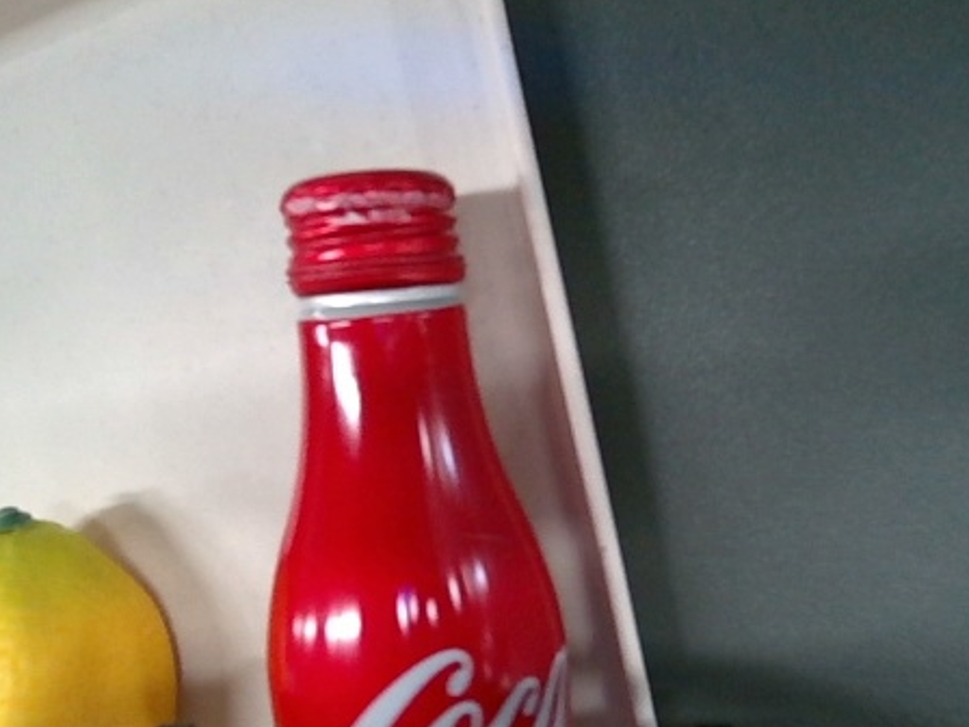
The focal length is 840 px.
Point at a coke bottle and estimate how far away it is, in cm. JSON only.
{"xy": [427, 650], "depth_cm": 12.6}
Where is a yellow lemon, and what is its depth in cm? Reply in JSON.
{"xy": [16, 693], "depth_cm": 15.6}
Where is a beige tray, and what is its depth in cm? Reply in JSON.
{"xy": [113, 195], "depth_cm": 18.2}
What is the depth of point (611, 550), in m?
0.158
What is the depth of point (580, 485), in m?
0.163
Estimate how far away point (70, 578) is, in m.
0.170
